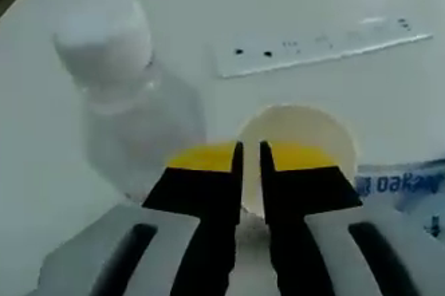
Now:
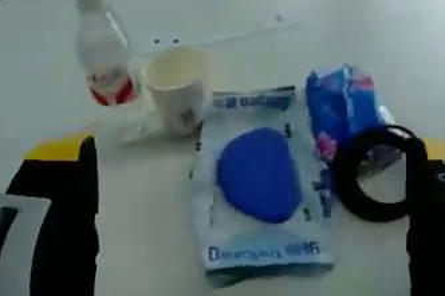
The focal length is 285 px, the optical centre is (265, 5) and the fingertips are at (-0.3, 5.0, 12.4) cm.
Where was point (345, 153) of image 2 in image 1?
out of view
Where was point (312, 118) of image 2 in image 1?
out of view
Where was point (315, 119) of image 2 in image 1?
out of view
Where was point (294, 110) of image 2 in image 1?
out of view
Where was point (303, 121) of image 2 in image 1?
out of view
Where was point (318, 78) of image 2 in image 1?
out of view
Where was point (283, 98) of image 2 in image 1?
[436, 176]
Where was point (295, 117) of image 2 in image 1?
out of view
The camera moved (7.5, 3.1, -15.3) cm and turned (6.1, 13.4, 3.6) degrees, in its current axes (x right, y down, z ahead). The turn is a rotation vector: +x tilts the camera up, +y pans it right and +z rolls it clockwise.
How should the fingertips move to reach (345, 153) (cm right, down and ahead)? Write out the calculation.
Same point in image 1: out of view, so can't triangulate
Depth ≈ 25.4 cm
Right of the camera ≈ 8.2 cm
Down from the camera ≈ 15.1 cm
From the fingertips = (right, down, depth) − fingertips = (8.2, 15.1, 25.4) − (-0.3, 5.0, 12.4) = (8.5, 10.1, 13.0) cm
Would the fingertips close on that exact spot? no
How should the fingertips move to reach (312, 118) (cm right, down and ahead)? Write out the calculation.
Same point in image 1: out of view, so can't triangulate
Depth ≈ 31.0 cm
Right of the camera ≈ 5.6 cm
Down from the camera ≈ 13.2 cm
From the fingertips = (right, down, depth) − fingertips = (5.6, 13.2, 31.0) − (-0.3, 5.0, 12.4) = (5.9, 8.2, 18.6) cm
Would the fingertips close on that exact spot? no
